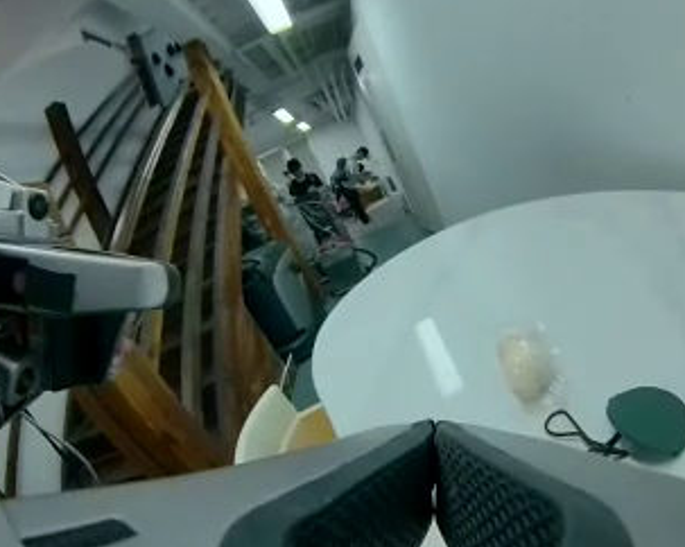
1. Give the depth of the surface at (154, 41) relative to the camera. (Unit: cm) Roughly is fine. Digits only.
429
2. Which lies at the greater depth: the surface at (387, 41) or the surface at (290, 93)?
surface at (290, 93)
3. Is the surface at (310, 261) or is the surface at (179, 184) the farther one from the camera?
surface at (310, 261)
